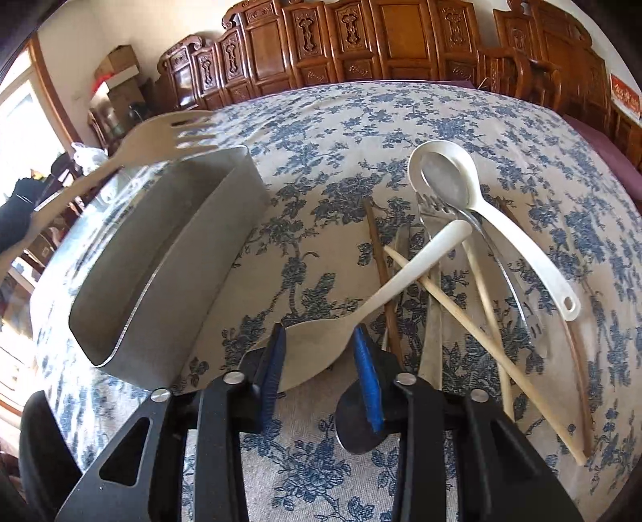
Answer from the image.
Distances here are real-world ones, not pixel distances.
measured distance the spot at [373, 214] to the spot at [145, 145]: 156 millimetres
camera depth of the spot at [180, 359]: 138 millimetres
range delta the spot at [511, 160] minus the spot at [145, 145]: 109 millimetres
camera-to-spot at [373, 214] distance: 180 millimetres
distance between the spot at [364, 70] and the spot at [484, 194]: 1120 millimetres
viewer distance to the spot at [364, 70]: 865 millimetres
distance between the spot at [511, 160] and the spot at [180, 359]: 358 millimetres
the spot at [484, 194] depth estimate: 170 millimetres
